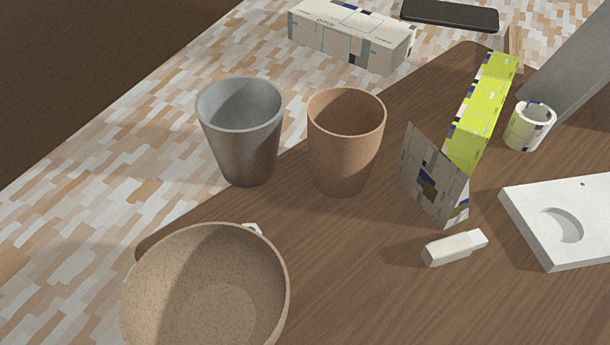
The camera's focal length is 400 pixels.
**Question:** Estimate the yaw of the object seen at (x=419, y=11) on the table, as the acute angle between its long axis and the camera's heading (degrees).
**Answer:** 75 degrees.

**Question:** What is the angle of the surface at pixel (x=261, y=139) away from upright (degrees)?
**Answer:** 8 degrees.

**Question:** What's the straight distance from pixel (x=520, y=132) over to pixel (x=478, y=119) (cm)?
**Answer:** 7.2 centimeters.

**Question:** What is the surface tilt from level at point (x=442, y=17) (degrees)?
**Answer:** 1 degree.

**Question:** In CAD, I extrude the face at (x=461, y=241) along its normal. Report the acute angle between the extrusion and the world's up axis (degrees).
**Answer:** 0 degrees.

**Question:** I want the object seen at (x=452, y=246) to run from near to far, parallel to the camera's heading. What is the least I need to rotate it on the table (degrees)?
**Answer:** 69 degrees.

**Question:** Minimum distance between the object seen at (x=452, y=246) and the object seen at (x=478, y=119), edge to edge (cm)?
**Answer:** 6.9 centimeters.

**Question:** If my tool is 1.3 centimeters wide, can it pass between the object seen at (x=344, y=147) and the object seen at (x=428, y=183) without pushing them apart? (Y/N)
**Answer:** Y.

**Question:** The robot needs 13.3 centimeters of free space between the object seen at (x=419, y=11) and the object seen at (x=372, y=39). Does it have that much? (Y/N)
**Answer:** N.

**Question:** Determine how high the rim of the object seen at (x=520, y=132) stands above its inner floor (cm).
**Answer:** 3.6 centimeters.

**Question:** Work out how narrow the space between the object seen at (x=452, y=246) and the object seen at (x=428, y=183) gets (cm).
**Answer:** 1.4 centimeters.

